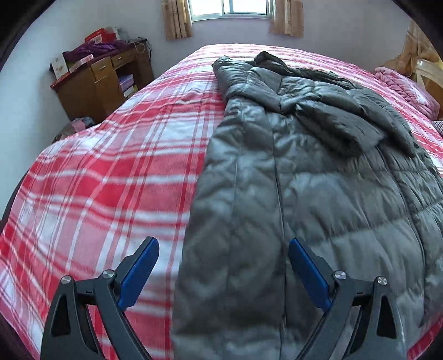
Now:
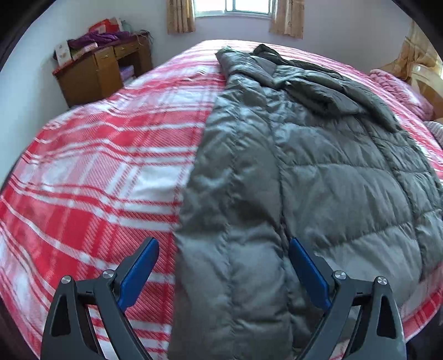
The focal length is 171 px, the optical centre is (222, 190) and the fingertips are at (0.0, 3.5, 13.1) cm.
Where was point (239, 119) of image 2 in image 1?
[238, 186]
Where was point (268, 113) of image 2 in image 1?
[276, 159]
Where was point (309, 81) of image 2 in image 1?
[324, 104]
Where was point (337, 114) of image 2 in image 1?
[359, 153]
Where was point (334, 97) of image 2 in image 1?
[357, 132]
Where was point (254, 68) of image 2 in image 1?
[256, 87]
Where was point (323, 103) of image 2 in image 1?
[343, 140]
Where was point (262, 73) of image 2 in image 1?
[266, 93]
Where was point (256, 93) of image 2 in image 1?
[260, 130]
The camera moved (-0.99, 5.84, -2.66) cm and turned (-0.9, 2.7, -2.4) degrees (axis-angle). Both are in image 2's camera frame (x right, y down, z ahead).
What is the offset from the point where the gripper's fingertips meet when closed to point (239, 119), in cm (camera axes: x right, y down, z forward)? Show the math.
Match in image 1: (238, 186)
Lens distortion: small
Without the rotation = (238, 186) rotated by (0.9, -2.7, 2.4) degrees = (230, 184)
Disparity in y = 184 - 119 = 65 px
Pixels from centre = 184 - 190 = -6 px
Depth = (focal length · move down - pixels from centre · move ahead) / disparity = (171 · 5.84 - (-6) · (-2.66)) / 65 = (998.64 - 15.96) / 65 = 982.68 / 65 = 15.1 cm
Right of the camera ≈ 1.6 cm
Down from the camera ≈ -6.7 cm
From the fingertips = (right, down, depth) - fingertips = (1.6, -6.7, 15.1) - (0.0, 3.5, 13.1) = (1.6, -10.2, 2.0) cm
Between the fingers? no
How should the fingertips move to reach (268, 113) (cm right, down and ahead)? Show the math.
Match in image 1: (276, 159)
Lens distortion: too large to triangulate
Depth by eye ≈ 16.3 cm
Right of the camera ≈ 4.8 cm
Down from the camera ≈ -8.1 cm
From the fingertips = (right, down, depth) - fingertips = (4.8, -8.1, 16.3) - (0.0, 3.5, 13.1) = (4.8, -11.6, 3.2) cm
Between the fingers? no
